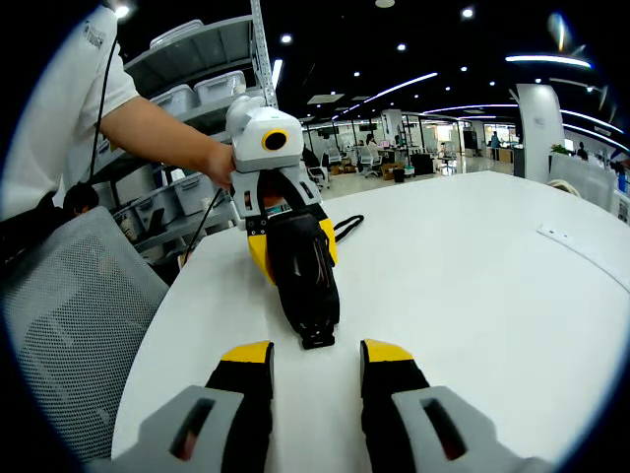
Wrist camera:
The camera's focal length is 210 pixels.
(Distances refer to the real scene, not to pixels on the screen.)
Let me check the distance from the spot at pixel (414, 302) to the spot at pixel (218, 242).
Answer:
roughly 40.1 centimeters
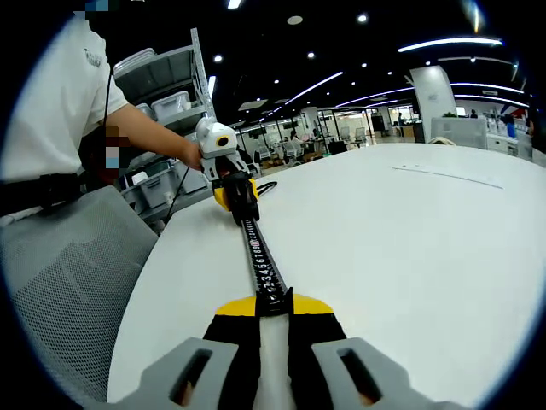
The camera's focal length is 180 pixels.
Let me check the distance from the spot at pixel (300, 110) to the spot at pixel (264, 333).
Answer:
roughly 625.7 centimeters
